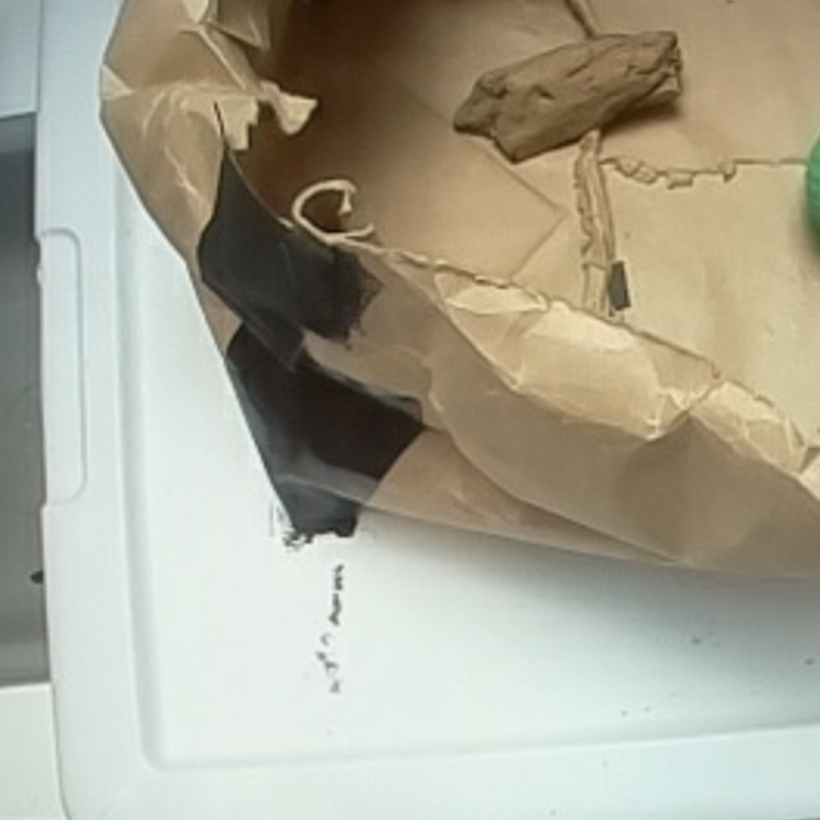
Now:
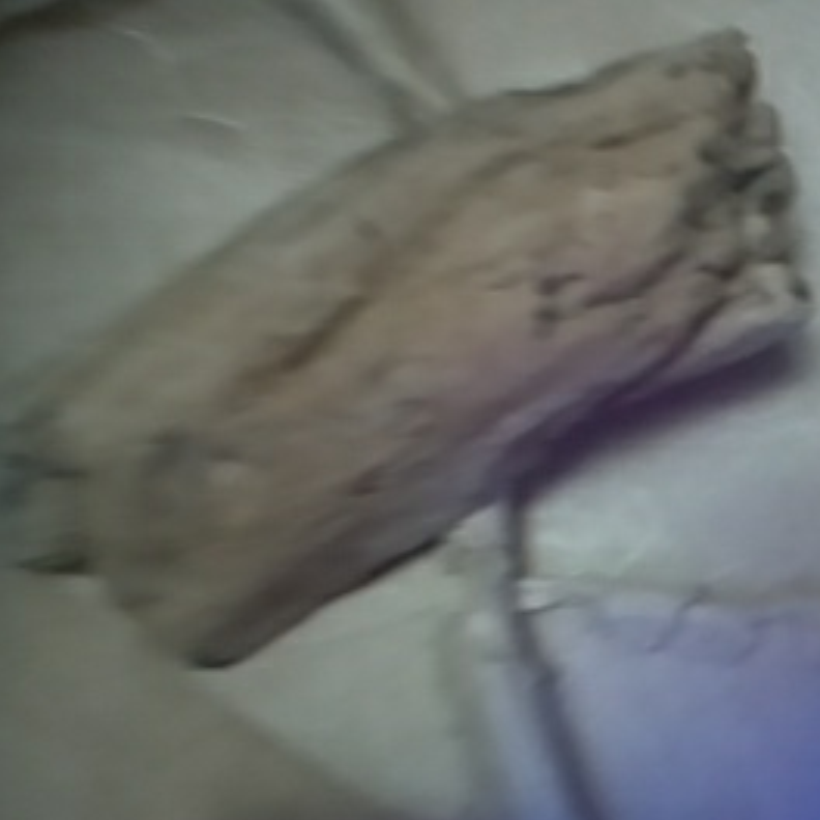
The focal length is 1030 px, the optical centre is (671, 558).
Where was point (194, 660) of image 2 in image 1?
[509, 158]
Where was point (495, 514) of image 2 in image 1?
[597, 132]
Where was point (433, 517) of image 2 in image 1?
[584, 127]
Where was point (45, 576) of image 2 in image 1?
[460, 135]
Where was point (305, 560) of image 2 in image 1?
[552, 128]
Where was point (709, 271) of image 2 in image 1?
[661, 75]
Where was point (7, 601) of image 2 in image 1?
[446, 140]
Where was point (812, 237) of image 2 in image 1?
[686, 87]
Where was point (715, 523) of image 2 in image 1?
[651, 150]
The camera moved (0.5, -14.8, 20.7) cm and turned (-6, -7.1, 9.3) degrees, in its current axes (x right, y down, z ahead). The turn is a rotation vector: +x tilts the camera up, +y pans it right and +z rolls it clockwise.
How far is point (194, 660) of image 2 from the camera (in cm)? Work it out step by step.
Match in image 1: (509, 158)
Lens distortion: too large to triangulate
Estimated depth ≈ 7.7 cm
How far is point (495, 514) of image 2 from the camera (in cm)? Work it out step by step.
Match in image 1: (597, 132)
Lens distortion: small
With the camera's turn undone = (597, 132) rotated by (6, 7.1, -9.3) degrees = (644, 11)
Parallax in y = 11 − 514 = -503 px
Pixels from centre = 11 − 558 = -547 px
Depth = (focal length × move down − pixels from centre × move ahead) / parallax = (1030 × (-14.8) − (-547) × 20.7) / (-503) = (-15244 − (-11322.9)) / (-503) = -3921.1 / (-503) = 7.8 cm
